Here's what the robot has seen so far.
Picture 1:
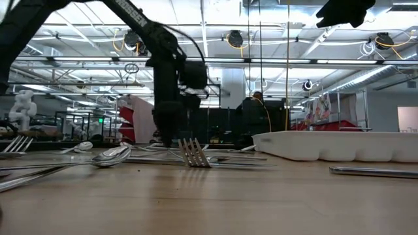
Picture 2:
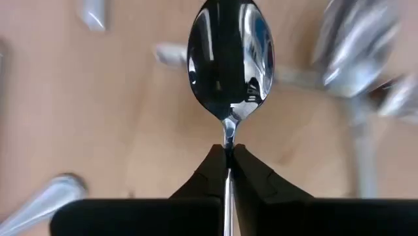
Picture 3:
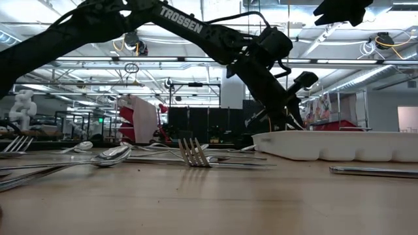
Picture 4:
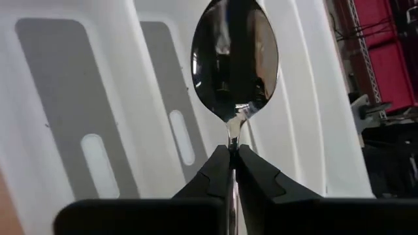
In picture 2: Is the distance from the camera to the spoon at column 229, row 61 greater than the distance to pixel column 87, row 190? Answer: No.
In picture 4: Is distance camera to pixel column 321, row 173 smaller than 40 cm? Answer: Yes.
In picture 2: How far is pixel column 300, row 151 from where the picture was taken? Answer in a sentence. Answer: Along the camera's viewing axis, pixel column 300, row 151 is 13 cm out.
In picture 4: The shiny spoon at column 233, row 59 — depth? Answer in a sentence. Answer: From where the picture was taken, the shiny spoon at column 233, row 59 is about 9 cm away.
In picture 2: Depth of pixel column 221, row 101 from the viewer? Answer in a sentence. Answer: Pixel column 221, row 101 has a depth from the camera of 9 cm.
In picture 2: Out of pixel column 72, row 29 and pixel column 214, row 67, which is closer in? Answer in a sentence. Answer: Of pixel column 72, row 29 and pixel column 214, row 67, the lower depth value goes to pixel column 214, row 67.
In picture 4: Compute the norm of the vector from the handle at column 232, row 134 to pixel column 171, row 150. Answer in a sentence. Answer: The straight-line distance between the handle at column 232, row 134 and pixel column 171, row 150 is 6 cm.
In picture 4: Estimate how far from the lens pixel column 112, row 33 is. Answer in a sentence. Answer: The z-distance from the camera to pixel column 112, row 33 is 13 cm.
